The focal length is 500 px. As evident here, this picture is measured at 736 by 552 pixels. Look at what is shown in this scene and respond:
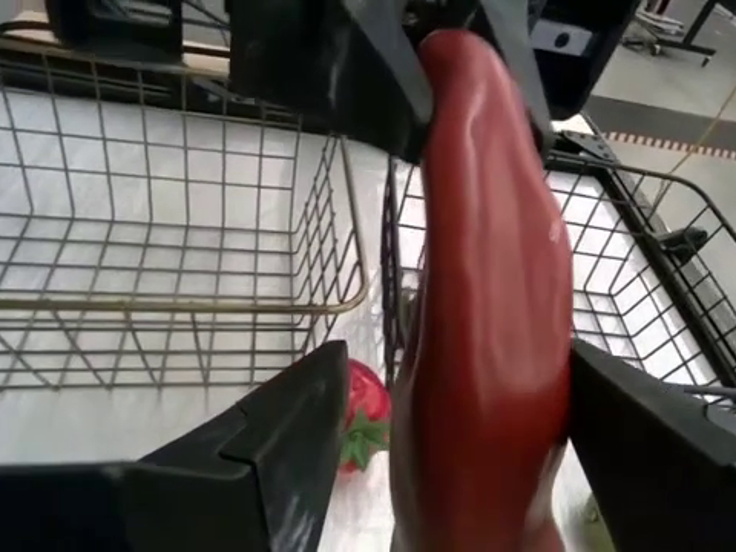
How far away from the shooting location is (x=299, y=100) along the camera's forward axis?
0.149 meters

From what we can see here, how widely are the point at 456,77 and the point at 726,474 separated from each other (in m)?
0.084

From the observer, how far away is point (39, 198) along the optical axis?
0.431m

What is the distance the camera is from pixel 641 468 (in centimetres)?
7.1

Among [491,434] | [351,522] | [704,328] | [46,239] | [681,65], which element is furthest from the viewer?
[681,65]

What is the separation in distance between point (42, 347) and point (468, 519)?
34.3cm

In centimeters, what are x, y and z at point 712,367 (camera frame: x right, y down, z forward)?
(32.3, 8.6, 44.1)

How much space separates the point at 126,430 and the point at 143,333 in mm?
72

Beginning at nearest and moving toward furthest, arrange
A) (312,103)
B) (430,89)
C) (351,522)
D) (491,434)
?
1. (491,434)
2. (430,89)
3. (312,103)
4. (351,522)

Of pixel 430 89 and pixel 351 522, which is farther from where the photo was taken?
pixel 351 522

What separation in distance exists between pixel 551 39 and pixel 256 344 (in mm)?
279

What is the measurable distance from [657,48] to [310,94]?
4.502 meters

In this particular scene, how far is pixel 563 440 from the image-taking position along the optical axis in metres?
0.090

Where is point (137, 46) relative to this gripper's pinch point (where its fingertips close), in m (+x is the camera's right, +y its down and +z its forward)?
(-0.090, -0.090, 0.051)

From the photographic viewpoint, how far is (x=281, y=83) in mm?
149

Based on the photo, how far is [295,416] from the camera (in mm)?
73

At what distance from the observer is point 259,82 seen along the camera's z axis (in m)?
0.151

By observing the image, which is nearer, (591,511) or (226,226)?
(591,511)

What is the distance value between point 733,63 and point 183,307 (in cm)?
518.7

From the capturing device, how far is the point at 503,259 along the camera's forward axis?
0.087 m

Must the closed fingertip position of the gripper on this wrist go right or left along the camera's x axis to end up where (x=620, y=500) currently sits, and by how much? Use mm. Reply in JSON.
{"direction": "right", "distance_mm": 22}

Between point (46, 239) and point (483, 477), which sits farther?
point (46, 239)

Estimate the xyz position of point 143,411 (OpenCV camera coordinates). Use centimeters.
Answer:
(-14.1, 8.5, 32.4)

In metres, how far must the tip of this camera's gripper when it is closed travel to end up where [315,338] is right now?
0.282

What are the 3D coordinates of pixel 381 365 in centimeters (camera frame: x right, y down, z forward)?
(1.1, 6.8, 37.6)

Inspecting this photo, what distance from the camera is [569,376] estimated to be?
0.092 meters

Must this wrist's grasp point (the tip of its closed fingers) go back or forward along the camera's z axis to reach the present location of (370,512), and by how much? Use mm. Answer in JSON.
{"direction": "forward", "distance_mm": 197}
